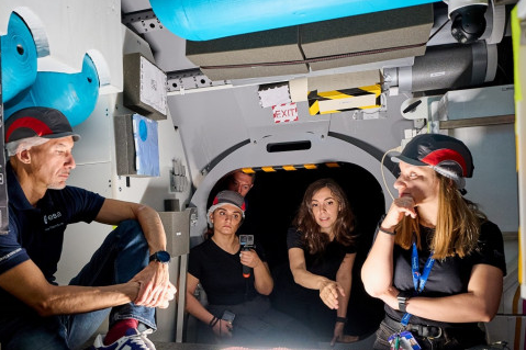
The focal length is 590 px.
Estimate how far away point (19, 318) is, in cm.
182.5
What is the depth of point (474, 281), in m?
1.984
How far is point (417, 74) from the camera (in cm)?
248.7
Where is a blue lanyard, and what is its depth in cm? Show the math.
Location: (418, 277)
Edges: (403, 326), (415, 244)
Span in the image = √((415 − 403)² + (326 − 244)²) = 83 px
Real span ≈ 29.5 cm
Distance = focal length × real span / span in the image = 590 × 29.5 / 83 = 209.7 cm
